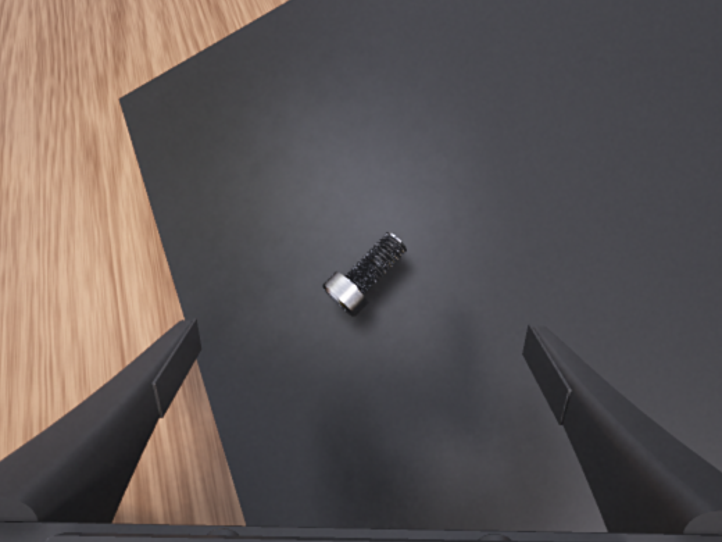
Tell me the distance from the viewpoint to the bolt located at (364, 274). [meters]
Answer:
The bolt located at (364, 274) sits about 0.182 m away.
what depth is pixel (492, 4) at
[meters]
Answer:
Pixel (492, 4) sits about 0.248 m away.
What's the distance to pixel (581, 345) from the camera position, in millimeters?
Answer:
Its depth is about 163 mm.
